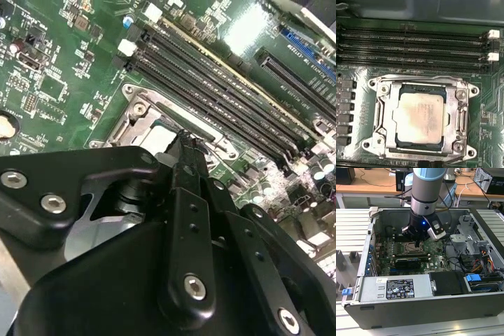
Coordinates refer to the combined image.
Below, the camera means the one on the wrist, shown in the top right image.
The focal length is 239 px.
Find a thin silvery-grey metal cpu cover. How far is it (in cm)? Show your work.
Pixel: (383, 112)
Opposite edges: (416, 161), (423, 77)
Span in the image = √((423 − 416)² + (161 − 77)²) = 84 px
Actual span ≈ 7.5 cm
Distance = focal length × actual span / span in the image = 239 × 7.5 / 84 = 21.3 cm
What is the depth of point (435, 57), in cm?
22.1
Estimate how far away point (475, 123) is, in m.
0.21
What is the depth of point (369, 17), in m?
0.23
